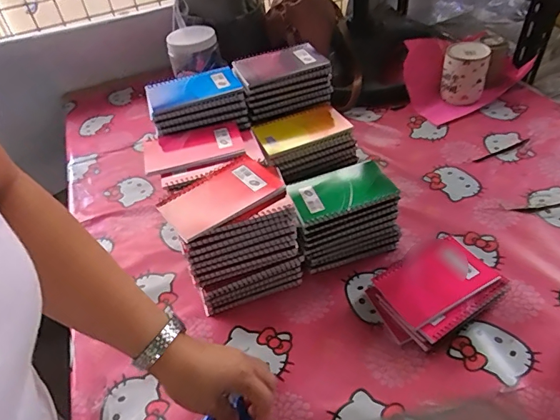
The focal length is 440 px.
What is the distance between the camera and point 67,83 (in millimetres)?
1007

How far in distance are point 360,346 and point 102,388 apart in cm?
30.5

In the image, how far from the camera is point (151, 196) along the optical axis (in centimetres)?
75.6

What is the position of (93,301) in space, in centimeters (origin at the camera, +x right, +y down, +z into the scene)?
(-17.0, 8.3, 39.9)

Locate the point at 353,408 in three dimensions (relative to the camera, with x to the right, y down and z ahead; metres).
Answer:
(0.077, 0.210, 0.461)

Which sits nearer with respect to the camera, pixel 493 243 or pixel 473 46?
pixel 493 243

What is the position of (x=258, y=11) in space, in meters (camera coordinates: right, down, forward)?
(-0.042, -0.400, 0.881)

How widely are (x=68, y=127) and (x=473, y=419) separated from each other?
0.908 meters

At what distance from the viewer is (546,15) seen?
84.1 centimetres

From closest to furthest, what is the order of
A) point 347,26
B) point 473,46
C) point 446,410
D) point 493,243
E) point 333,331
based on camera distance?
1. point 446,410
2. point 333,331
3. point 493,243
4. point 473,46
5. point 347,26

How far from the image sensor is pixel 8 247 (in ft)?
0.794

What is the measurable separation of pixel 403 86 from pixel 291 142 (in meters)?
0.369

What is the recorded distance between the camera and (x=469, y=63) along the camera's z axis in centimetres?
79.4

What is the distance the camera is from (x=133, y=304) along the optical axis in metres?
0.414

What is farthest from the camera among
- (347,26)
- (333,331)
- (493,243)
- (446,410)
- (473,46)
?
(347,26)

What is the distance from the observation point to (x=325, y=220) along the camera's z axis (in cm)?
54.2

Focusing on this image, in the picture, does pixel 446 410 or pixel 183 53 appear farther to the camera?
pixel 183 53

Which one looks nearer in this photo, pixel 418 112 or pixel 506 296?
pixel 506 296

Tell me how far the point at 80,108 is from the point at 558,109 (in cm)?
97.8

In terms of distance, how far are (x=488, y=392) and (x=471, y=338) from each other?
6.4 cm

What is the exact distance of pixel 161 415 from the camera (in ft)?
1.570

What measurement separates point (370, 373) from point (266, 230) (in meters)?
0.199

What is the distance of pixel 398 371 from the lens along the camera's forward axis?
0.488 metres
